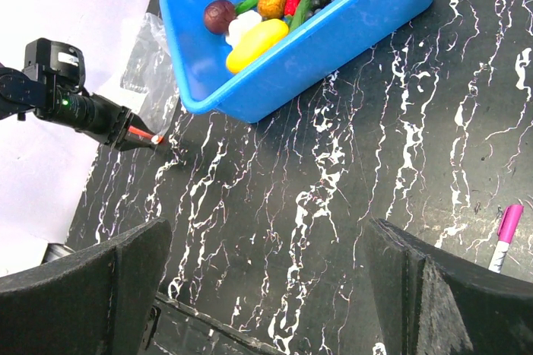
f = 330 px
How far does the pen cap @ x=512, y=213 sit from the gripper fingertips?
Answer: About 12.2 in
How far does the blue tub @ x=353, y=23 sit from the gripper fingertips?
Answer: About 14.1 in
